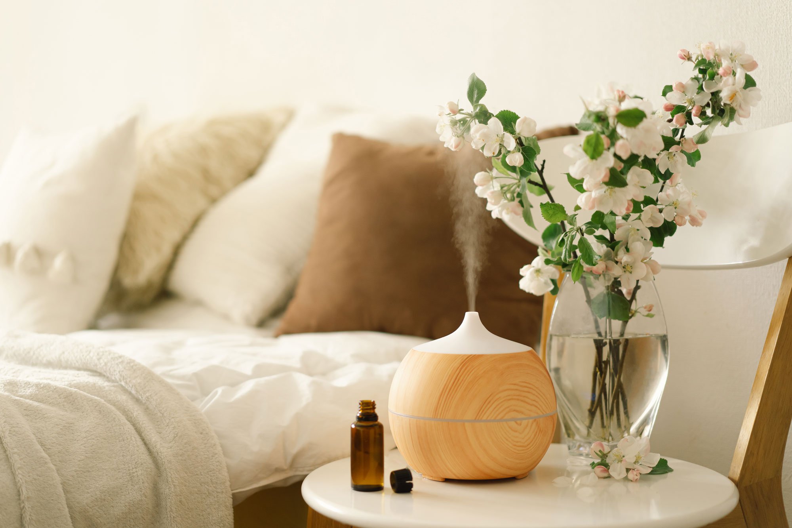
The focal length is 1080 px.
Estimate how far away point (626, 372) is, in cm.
114.8
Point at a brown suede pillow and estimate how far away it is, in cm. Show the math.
Pixel: (403, 251)
Opposite edges: (317, 216), (541, 311)
Size in the image = √((541 - 317)² + (311 - 216)²) = 243 px
True size ≈ 34.9 cm
Depth = focal length × true size / size in the image = 1080 × 34.9 / 243 = 155.1 cm
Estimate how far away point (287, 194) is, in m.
1.771
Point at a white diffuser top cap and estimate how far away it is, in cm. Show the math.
Pixel: (472, 340)
Opposite edges: (414, 347), (530, 347)
Size in the image = 530 - 414 = 116 px
True size ≈ 12.1 cm
Depth = focal length × true size / size in the image = 1080 × 12.1 / 116 = 112.7 cm
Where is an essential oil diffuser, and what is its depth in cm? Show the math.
Pixel: (472, 406)
Opposite edges: (389, 402), (554, 410)
Size in the image = √((554 - 389)² + (410 - 402)²) = 165 px
True size ≈ 16.8 cm
Depth = focal length × true size / size in the image = 1080 × 16.8 / 165 = 110.0 cm
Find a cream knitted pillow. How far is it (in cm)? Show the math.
Pixel: (183, 193)
Opposite edges: (106, 307), (275, 109)
Size in the image = √((275 - 106)² + (307 - 109)²) = 260 px
True size ≈ 45.4 cm
Depth = focal length × true size / size in the image = 1080 × 45.4 / 260 = 188.6 cm
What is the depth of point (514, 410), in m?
1.093
